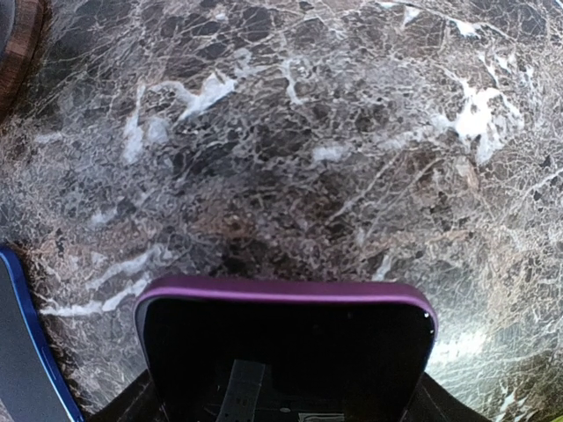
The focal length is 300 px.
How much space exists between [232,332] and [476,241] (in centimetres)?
8.4

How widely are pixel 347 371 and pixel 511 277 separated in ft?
0.243

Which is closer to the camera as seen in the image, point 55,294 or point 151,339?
point 151,339

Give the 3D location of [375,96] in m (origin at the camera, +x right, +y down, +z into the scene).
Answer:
(0.031, -0.036, 0.085)

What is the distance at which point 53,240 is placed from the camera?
0.317 ft

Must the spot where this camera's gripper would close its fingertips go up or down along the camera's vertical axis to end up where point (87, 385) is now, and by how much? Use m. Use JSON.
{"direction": "down", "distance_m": 0.025}

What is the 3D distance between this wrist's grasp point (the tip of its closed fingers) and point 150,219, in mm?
67

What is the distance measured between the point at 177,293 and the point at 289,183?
0.147 feet

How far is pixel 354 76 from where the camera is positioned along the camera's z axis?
8.5 cm

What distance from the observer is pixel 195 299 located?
2.82 inches

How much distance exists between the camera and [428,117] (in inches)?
3.35

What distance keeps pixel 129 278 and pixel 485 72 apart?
0.146 m

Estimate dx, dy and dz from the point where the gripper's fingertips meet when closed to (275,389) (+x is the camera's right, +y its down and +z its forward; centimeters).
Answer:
(-0.2, -0.3, -1.5)

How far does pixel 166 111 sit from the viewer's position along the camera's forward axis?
8.9 cm

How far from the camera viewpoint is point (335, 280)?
92 millimetres

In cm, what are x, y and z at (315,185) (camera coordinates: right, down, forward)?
(1.2, -0.8, 8.9)

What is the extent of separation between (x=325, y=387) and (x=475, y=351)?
0.067m

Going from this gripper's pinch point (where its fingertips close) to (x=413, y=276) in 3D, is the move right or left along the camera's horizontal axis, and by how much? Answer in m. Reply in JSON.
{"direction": "right", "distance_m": 0.043}

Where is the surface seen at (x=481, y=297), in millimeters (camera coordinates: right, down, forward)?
(76, 31, 90)

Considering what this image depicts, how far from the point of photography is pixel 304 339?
73 mm

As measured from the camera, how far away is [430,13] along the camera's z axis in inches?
3.18

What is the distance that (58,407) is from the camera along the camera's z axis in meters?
0.099

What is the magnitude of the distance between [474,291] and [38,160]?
173mm

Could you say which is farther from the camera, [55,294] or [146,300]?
[55,294]
